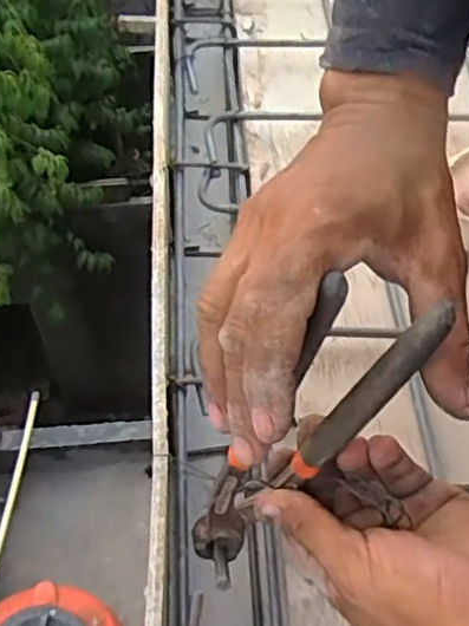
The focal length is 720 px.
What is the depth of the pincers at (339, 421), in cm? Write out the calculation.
Opposite edges: (345, 278), (198, 556)
Real size: about 14.7 cm
Apparent size = sqrt((345 - 198)^2 + (556 - 278)^2) = 314 px
Distance from the camera = focal length * real size / apparent size = 720 * 14.7 / 314 = 33.7 cm
